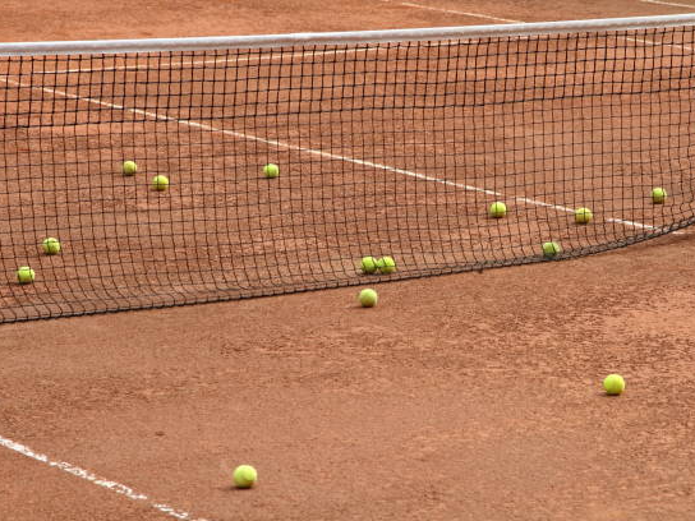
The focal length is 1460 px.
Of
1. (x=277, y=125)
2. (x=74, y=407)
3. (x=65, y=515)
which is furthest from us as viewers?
(x=277, y=125)

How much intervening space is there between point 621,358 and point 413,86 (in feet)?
27.9

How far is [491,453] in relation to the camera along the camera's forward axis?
710cm

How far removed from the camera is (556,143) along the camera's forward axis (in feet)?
45.8

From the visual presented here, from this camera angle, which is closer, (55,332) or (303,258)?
(55,332)

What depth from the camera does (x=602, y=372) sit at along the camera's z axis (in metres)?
8.20

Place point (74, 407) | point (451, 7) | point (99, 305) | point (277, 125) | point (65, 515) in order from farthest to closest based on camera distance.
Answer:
point (451, 7) → point (277, 125) → point (99, 305) → point (74, 407) → point (65, 515)

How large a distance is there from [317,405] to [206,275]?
2614 millimetres

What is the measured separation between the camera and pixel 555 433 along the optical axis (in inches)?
289

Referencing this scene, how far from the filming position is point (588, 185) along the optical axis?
1259 cm

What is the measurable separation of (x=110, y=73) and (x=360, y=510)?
455 inches

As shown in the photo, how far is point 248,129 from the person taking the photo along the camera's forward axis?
14403 mm

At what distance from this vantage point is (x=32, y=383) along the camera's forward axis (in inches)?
319

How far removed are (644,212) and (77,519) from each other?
667cm

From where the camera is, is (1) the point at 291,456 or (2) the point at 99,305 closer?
(1) the point at 291,456

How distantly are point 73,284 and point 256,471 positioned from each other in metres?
3.52

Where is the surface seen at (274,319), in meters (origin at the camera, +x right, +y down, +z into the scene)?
(-0.46, 0.37, 9.18)

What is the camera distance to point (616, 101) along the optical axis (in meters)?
15.7

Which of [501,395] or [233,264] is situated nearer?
[501,395]

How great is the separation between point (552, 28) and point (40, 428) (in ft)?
16.6

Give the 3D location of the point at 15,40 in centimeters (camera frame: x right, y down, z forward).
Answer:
(-438, -291, 1936)

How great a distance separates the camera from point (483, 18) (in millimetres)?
22134

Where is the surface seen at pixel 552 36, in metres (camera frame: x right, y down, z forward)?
(2.83, -3.09, 20.14)
